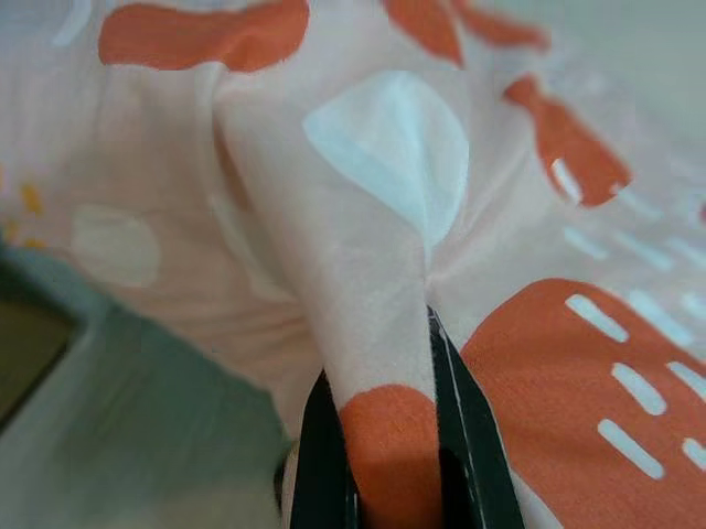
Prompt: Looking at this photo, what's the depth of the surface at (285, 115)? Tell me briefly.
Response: 0.089 meters.

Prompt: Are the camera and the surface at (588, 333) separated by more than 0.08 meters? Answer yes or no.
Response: yes

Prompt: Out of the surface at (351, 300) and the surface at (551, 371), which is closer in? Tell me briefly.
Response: Going with the surface at (351, 300).

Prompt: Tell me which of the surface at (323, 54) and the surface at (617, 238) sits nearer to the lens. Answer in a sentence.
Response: It looks like the surface at (323, 54) is nearer.

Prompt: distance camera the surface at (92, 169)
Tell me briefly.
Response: 0.123 meters or so.

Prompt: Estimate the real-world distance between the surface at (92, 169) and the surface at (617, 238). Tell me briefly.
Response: ~0.165 meters

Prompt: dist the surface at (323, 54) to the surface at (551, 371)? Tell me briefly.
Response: Around 0.098 meters.

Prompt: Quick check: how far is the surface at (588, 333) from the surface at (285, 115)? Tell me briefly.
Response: Estimated: 0.101 meters.

